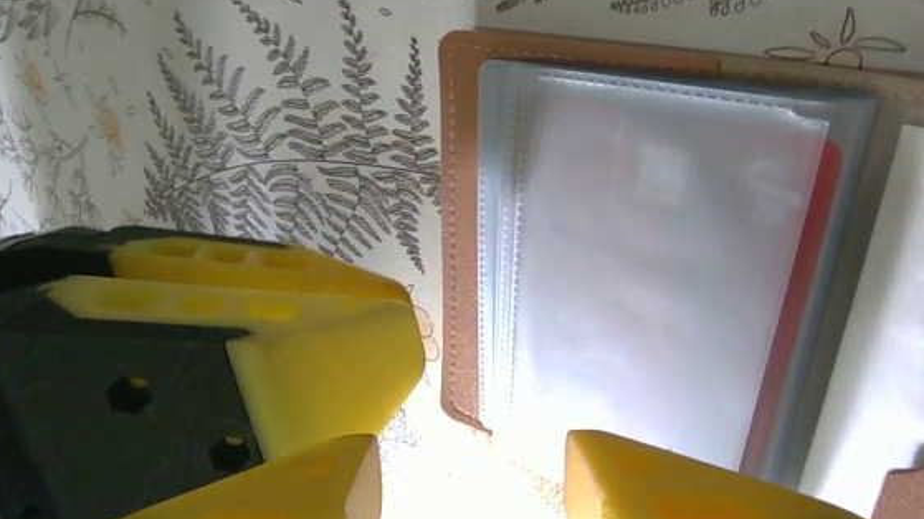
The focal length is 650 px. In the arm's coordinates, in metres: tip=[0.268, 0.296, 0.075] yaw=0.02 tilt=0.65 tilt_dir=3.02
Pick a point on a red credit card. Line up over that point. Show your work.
Red credit card: at (809, 252)
Spot straight below the gripper: (610, 330)
Offset right in the picture ≈ 0.032 m
Offset up in the picture ≈ 0.024 m
Picture right, in the arm's axes = (cos(yaw), sin(yaw)) = (cos(0.02), sin(0.02)) = (1.000, 0.020)
Picture up, in the arm's axes = (-sin(yaw), cos(yaw)) = (-0.020, 1.000)
Move = offset right × picture right + offset up × picture up = 0.032 × (1.000, 0.020) + 0.024 × (-0.020, 1.000) = (0.032, 0.025) m
Goal = tip + move = (0.268, 0.296) + (0.032, 0.025) = (0.300, 0.321) m
Distance to move = √(0.032² + 0.025²) = 0.041 m
Lined up to begin with (within 0.02 m)? 0.041 ≥ 0.02, so no
